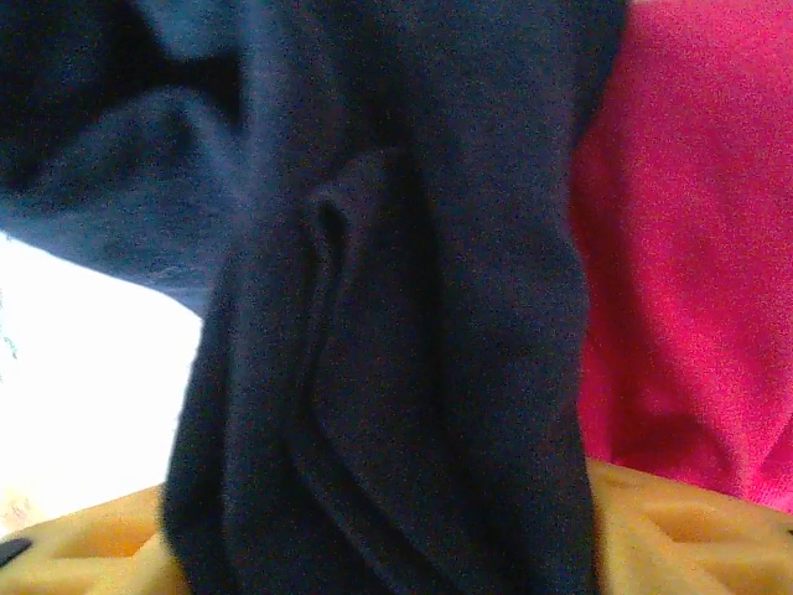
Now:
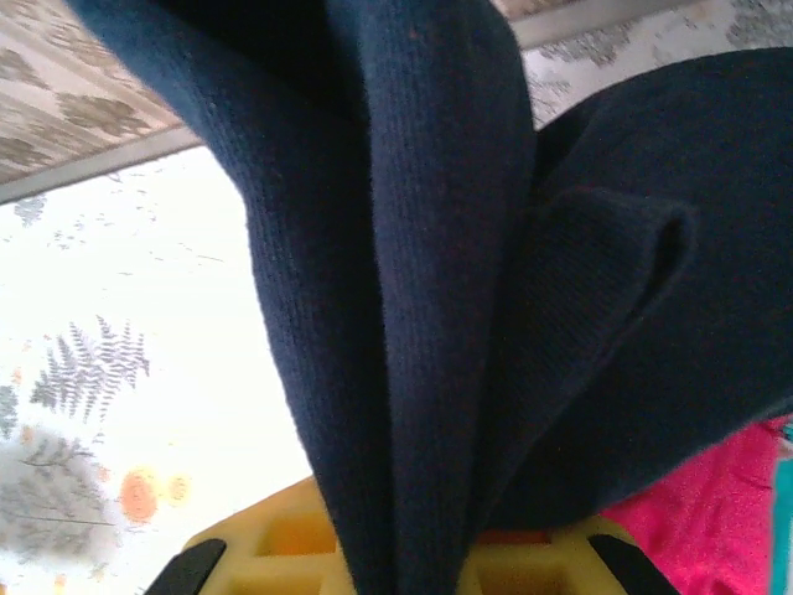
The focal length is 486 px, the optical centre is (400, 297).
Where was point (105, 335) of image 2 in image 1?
out of view
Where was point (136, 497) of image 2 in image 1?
[20, 512]
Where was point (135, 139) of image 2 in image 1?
out of view
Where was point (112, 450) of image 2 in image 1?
out of view
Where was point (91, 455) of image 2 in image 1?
out of view
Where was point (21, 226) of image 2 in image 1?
out of view
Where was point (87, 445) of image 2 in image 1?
out of view
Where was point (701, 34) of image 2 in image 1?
out of view
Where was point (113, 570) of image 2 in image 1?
out of view
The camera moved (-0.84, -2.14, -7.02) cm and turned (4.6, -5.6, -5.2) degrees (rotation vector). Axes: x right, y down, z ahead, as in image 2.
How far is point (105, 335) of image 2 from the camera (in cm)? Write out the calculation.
Match in image 1: out of view, so can't triangulate
Depth ≈ 40.6 cm
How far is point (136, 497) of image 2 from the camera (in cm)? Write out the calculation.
Match in image 1: (20, 512)
Lens distortion: small
Without the rotation = (20, 512) rotated by (-4.6, 5.6, 5.2) degrees = (61, 511)
Shift in x = 61 − 136 = -75 px
Pixels from centre = 61 − 400 = -339 px
Depth = (focal length × move right − pixels from centre × move ahead) ÷ shift = (486 × (-0.84) − (-339) × (-7.02)) ÷ (-75) = (-408.24 − 2379.78) ÷ (-75) = -2788.02 ÷ (-75) = 37.2 cm
